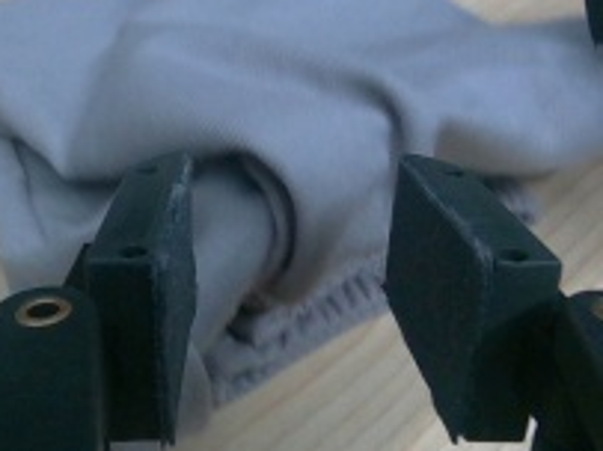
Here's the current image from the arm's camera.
Give me the range from the camera to point <346, 120>. Use a full sentence. Relative to the camera, point <346, 120> sits at a depth of 167 mm.
The cloth at <274, 54> and point <509, 381>: which of them is farther from the lens? Use a full sentence. (Use "NOT_FOUND" if it's out of view.) Comparing the cloth at <274, 54> with point <509, 381>, the object at greater depth is the cloth at <274, 54>.
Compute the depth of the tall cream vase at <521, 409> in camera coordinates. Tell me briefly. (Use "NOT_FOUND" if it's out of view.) NOT_FOUND
